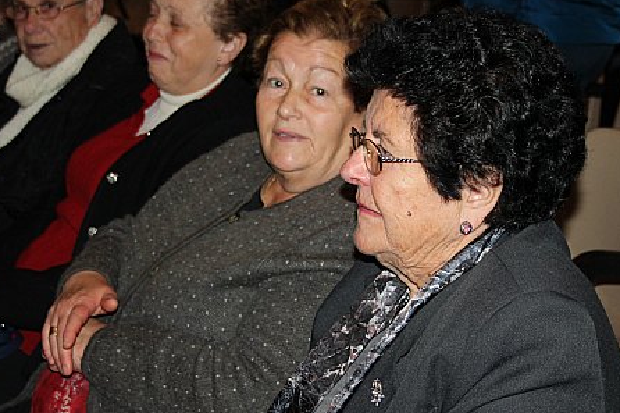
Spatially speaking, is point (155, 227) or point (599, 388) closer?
point (599, 388)

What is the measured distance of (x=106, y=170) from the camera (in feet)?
8.06

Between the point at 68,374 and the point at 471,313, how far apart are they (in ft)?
3.04

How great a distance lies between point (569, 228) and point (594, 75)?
564 millimetres

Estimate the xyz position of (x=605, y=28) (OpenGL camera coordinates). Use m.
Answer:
(0.80, 0.48, -2.94)

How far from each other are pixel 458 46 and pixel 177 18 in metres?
1.16

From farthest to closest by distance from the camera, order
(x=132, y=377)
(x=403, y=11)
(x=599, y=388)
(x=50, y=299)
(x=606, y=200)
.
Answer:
(x=403, y=11)
(x=606, y=200)
(x=50, y=299)
(x=132, y=377)
(x=599, y=388)

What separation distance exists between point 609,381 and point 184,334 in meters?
0.80

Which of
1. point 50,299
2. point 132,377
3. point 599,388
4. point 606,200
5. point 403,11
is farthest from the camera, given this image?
point 403,11

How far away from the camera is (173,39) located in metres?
2.40

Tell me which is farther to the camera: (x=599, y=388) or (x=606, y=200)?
(x=606, y=200)

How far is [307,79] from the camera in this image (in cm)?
196

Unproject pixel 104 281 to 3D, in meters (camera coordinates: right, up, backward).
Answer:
(-0.40, -0.15, -2.11)

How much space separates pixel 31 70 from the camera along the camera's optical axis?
9.68 feet

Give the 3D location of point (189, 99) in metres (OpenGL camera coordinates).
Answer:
(-0.27, 0.24, -2.45)

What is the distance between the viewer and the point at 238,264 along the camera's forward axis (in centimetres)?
187

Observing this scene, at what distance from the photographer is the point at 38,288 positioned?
2261mm

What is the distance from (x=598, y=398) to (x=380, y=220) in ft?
1.26

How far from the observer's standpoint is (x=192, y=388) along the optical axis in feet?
5.78

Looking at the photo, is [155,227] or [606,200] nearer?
[155,227]

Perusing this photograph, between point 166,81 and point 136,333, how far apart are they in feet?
2.41

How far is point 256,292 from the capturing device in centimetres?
185

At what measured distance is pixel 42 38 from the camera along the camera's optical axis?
285 cm
